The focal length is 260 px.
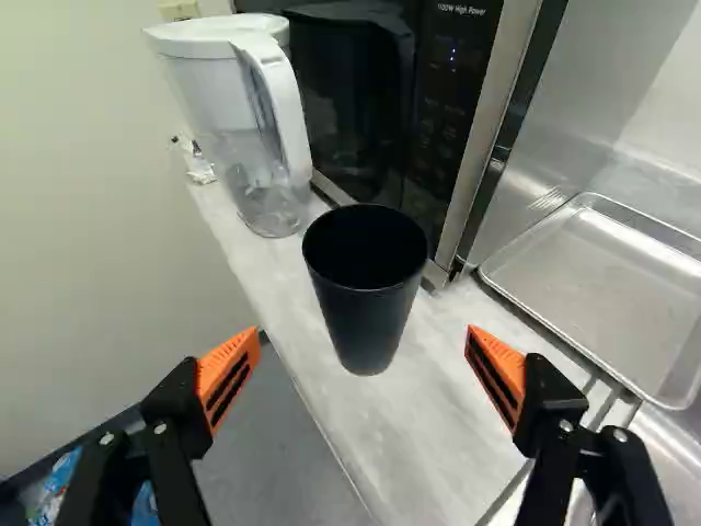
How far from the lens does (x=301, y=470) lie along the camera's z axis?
2.838 ft

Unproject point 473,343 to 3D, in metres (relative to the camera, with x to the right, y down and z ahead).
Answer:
(0.073, 0.045, 0.168)

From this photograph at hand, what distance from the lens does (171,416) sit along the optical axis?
0.105 m

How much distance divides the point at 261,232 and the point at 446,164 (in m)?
0.310

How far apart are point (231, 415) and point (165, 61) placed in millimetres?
1084

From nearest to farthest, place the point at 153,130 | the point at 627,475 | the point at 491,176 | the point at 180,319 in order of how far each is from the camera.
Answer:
the point at 627,475
the point at 491,176
the point at 153,130
the point at 180,319

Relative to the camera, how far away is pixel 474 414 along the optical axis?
0.256 m

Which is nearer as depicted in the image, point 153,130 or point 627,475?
point 627,475

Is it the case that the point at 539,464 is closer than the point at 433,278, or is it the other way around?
the point at 539,464

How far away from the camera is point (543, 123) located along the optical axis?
208 mm

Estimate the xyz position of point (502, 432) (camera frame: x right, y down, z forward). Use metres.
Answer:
(0.135, 0.150, 0.246)

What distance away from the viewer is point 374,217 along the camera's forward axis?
0.214 meters

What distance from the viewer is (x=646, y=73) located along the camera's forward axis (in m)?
0.300

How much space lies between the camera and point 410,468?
22.8 centimetres

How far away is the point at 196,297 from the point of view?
2.928ft

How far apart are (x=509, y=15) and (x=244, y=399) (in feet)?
3.950

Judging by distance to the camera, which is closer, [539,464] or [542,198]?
[539,464]

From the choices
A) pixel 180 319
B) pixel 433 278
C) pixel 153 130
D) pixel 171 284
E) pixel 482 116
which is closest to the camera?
pixel 482 116

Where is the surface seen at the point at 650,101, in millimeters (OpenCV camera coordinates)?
(451, -269, 384)

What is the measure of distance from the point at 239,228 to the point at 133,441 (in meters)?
0.393

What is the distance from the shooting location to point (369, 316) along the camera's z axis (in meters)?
0.179

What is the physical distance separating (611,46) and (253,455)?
1.215 meters

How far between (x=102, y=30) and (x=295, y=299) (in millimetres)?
576
